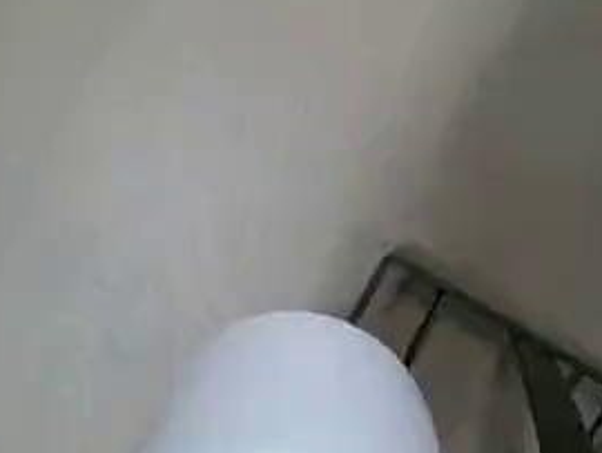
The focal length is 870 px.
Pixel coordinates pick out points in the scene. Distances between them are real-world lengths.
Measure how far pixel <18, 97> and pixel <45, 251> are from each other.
about 6.4 centimetres

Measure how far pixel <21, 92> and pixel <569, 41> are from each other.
about 21.9 centimetres

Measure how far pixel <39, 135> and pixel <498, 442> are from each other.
about 22.6 centimetres

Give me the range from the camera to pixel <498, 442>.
about 35.0 centimetres

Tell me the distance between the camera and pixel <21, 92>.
about 35.7 centimetres

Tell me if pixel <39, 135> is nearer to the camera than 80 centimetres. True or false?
true

